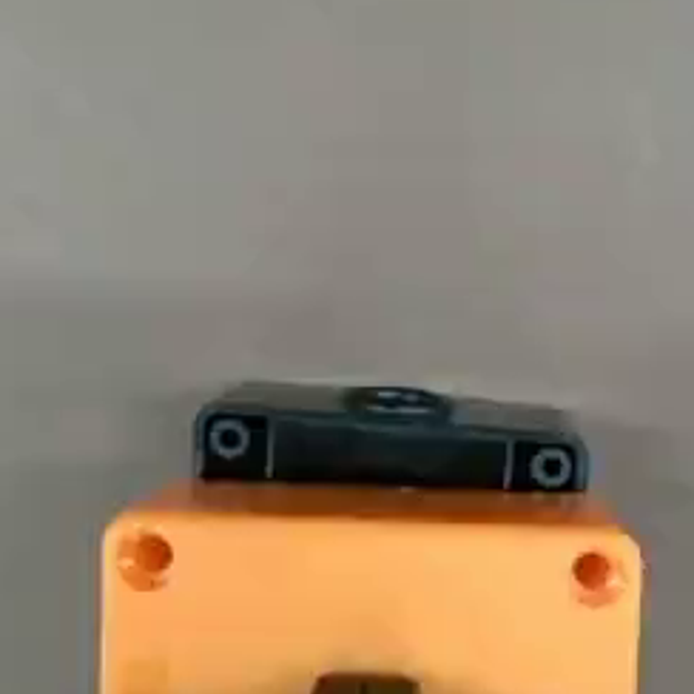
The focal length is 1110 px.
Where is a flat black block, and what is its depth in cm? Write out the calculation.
Location: (388, 442)
Edges: (194, 430), (584, 445)
Size in pixels = √((584 - 194)² + (445 - 430)²) = 390 px
Real size ≈ 6.8 cm
Depth = focal length · real size / size in pixels = 1110 · 6.8 / 390 = 19.4 cm
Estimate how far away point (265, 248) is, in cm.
22.0
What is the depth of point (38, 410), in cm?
22.5
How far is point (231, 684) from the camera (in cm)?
16.3
